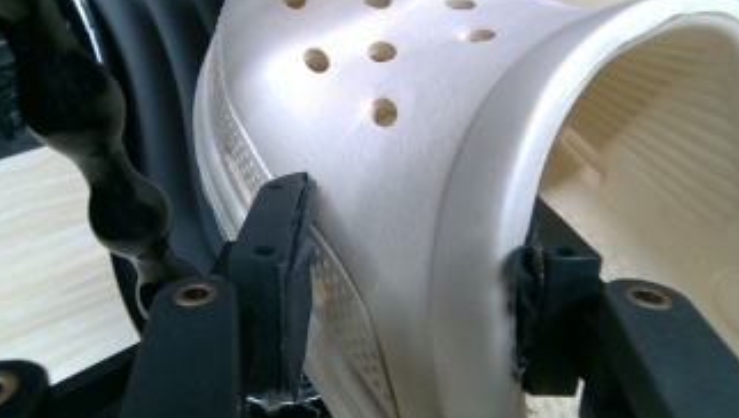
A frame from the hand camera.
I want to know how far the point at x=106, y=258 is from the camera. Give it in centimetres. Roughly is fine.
Around 33cm
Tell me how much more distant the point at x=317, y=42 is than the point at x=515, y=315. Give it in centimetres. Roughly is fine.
Around 6cm
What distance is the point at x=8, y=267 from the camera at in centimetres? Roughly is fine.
Around 32cm
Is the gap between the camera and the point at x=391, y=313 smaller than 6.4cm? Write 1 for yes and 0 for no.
0
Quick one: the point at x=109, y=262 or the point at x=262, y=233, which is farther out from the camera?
The point at x=109, y=262
